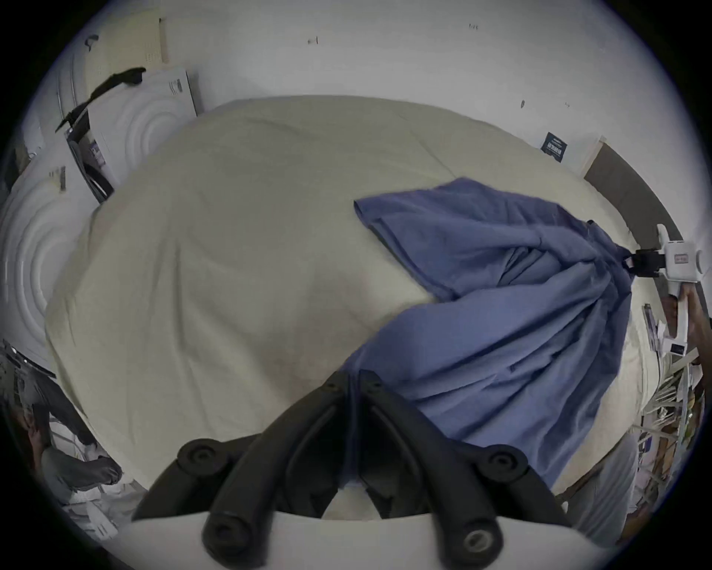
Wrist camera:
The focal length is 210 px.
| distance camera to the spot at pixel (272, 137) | 31.9 cm |
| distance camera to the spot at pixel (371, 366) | 12.8 cm |
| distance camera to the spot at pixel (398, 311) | 16.3 cm |
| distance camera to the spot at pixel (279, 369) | 13.8 cm |
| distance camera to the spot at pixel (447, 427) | 11.4 cm |
